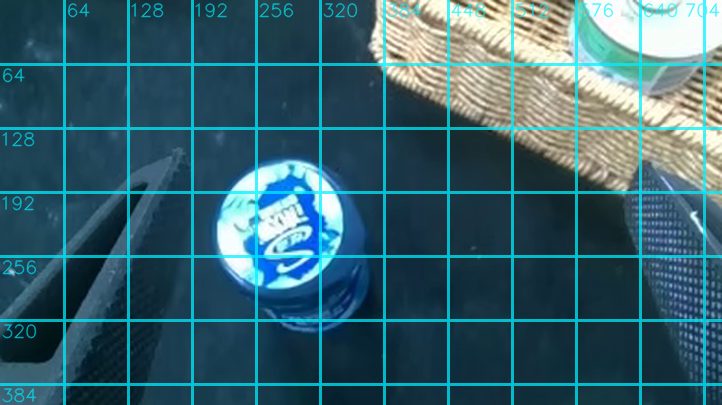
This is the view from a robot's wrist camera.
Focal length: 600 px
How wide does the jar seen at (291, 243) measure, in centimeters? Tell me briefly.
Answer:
Around 4.4 centimeters across.
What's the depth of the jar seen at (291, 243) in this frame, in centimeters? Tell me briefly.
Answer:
Around 18.8 centimeters.
